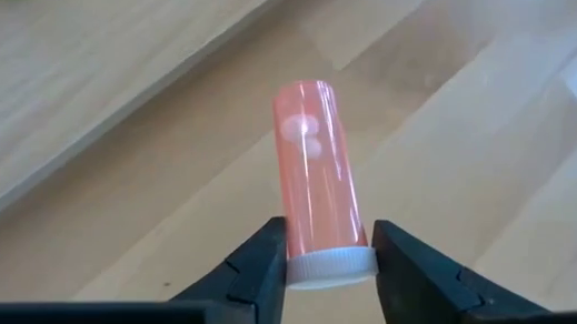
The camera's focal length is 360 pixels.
[INFO] distance from camera to the surface at (117, 281): 18.0 centimeters.
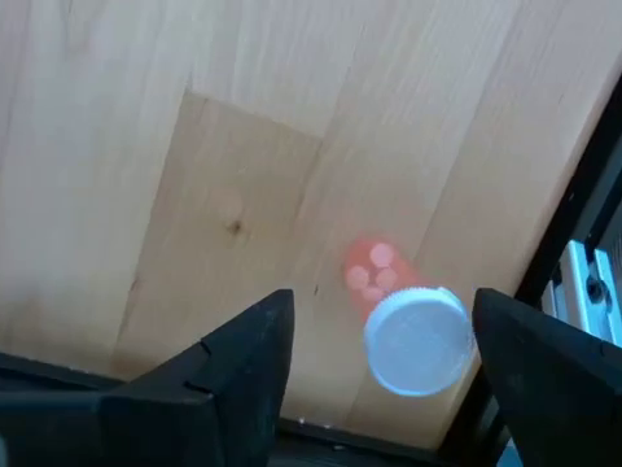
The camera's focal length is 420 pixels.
[INFO] distance from camera to the surface at (31, 334): 14.5 centimeters.
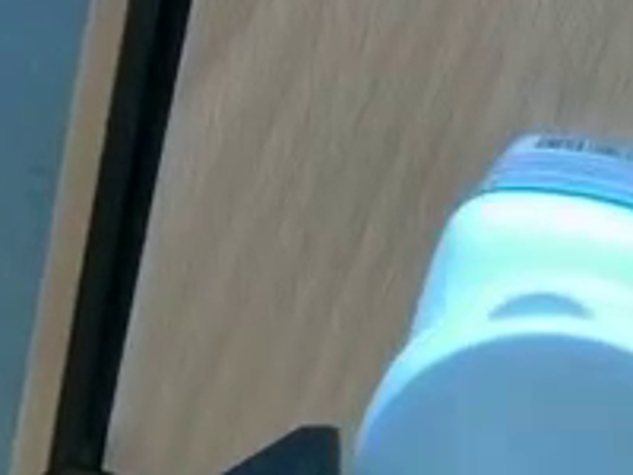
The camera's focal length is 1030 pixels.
[INFO] distance from camera to the surface at (542, 454): 8.4 centimeters.
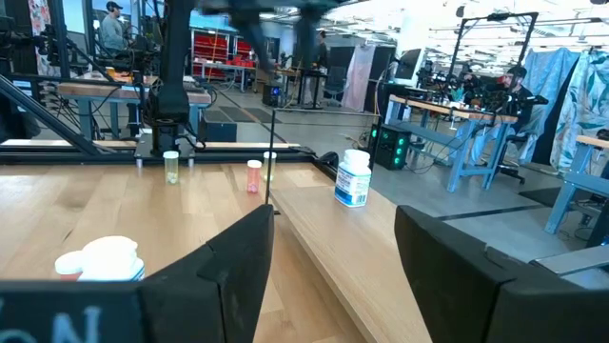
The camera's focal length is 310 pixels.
[INFO] distance from camera to the surface at (433, 151): 415.1 centimeters.
